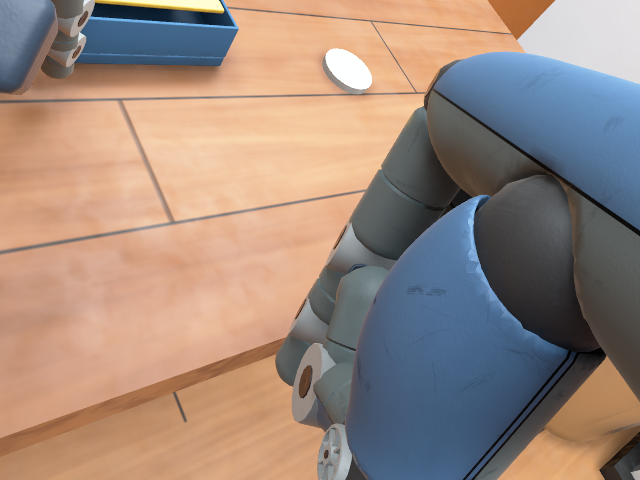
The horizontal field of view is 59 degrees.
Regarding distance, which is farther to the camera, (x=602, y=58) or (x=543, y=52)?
(x=543, y=52)

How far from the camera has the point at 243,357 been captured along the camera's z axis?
0.419 m

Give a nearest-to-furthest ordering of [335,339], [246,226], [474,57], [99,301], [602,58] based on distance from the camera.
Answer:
[474,57], [335,339], [99,301], [246,226], [602,58]

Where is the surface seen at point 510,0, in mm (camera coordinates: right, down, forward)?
(719, -905, 2157)

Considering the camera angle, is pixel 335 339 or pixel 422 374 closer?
pixel 422 374

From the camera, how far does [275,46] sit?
0.604m

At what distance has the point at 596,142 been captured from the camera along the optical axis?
0.107 m

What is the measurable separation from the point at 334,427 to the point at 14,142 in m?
0.347

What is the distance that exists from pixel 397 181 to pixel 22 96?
33.8 cm

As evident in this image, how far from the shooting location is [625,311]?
0.293 feet

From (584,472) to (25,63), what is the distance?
5.896 feet

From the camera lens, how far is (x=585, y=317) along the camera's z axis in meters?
0.103

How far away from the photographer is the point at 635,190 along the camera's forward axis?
0.093m

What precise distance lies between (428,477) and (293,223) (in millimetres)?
366

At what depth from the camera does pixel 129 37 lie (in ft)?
1.504

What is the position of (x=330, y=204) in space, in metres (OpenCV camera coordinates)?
(0.010, -0.032, 0.521)

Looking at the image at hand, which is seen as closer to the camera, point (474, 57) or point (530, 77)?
point (530, 77)

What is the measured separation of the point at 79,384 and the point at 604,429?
153.9cm

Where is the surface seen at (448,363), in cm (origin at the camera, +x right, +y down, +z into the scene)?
(2.7, 2.6, 11.8)

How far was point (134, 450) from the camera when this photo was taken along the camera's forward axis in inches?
40.99

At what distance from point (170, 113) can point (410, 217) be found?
33.2 centimetres

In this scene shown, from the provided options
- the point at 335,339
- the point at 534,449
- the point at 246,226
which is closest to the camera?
the point at 335,339

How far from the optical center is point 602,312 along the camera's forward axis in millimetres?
95
